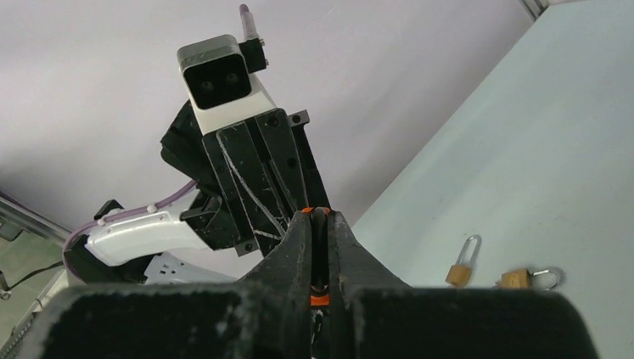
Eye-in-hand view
The range from the camera to the point at x=40, y=258 is 77.5 centimetres.
In camera coordinates, the point at x=574, y=51 has a depth of 61.1 centimetres.
Of the point at x=615, y=165 and the point at x=308, y=38, the more remote from the camera is the point at x=308, y=38.
The point at x=615, y=165 and the point at x=43, y=103 sit about 91.9 centimetres from each other.
Going straight from the point at x=40, y=258 to the point at x=308, y=38 covers 72.6 centimetres.
The point at x=574, y=51 and the point at x=591, y=212 sit about 34.1 centimetres from each other.
In this image, the depth of the point at x=591, y=212 is roughly 42.3 centimetres.
